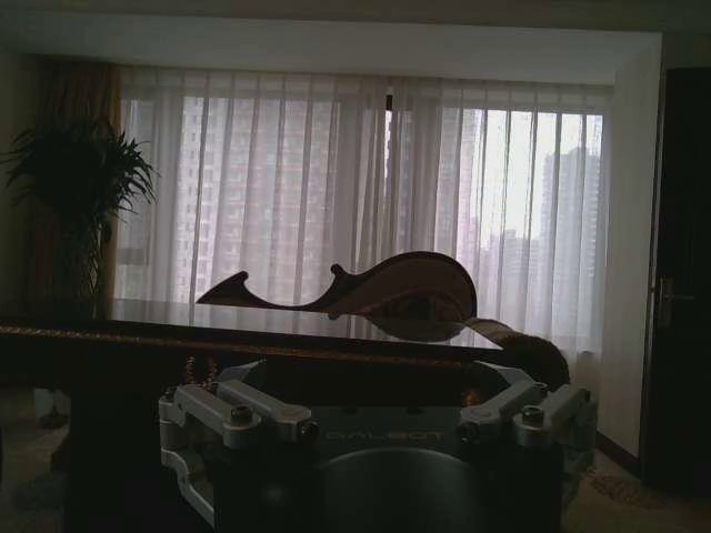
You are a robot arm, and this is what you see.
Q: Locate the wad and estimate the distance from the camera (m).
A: I can't see the wad here.
